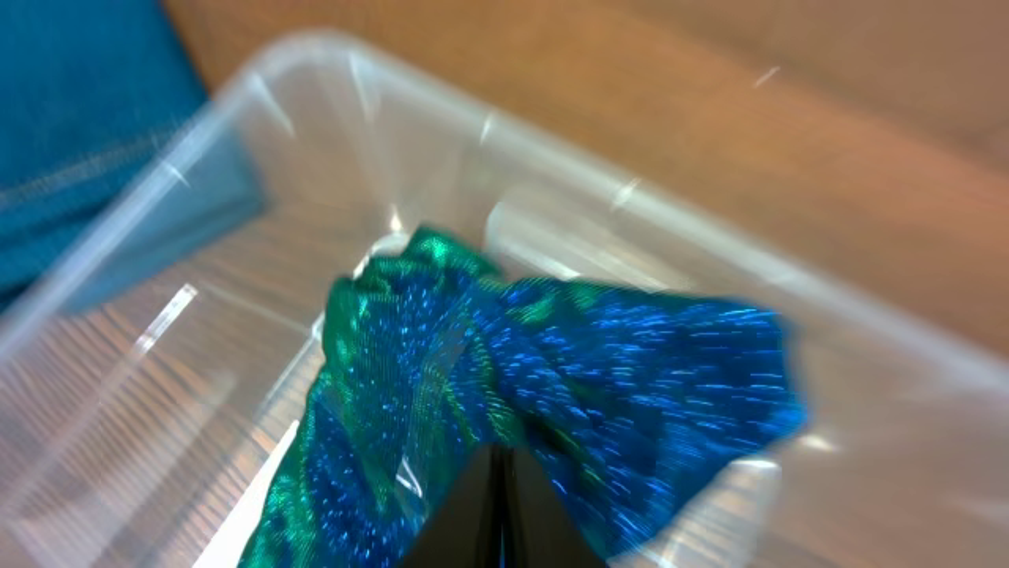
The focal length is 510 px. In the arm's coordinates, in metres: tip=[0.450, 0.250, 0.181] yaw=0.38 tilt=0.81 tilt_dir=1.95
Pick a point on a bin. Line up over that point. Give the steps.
Bin: pixel (631, 237)
Going straight down, the gripper lands at: (501, 480)
Error right in the picture ≈ 0.043 m
Error up in the picture ≈ 0.076 m
Picture right, in the arm's axes = (cos(yaw), sin(yaw)) = (cos(0.38), sin(0.38)) = (0.929, 0.371)
Picture up, in the arm's axes = (-sin(yaw), cos(yaw)) = (-0.371, 0.929)
Move = error right * picture right + error up * picture up = 0.043 * (0.929, 0.371) + 0.076 * (-0.371, 0.929) = (0.012, 0.087) m
Goal = tip + move = (0.450, 0.250) + (0.012, 0.087) = (0.462, 0.337) m
Distance to move = sqrt(0.012^2 + 0.087^2) = 0.088 m
Lined up before the move (within 0.02 m)? 0.088 >= 0.02, so no
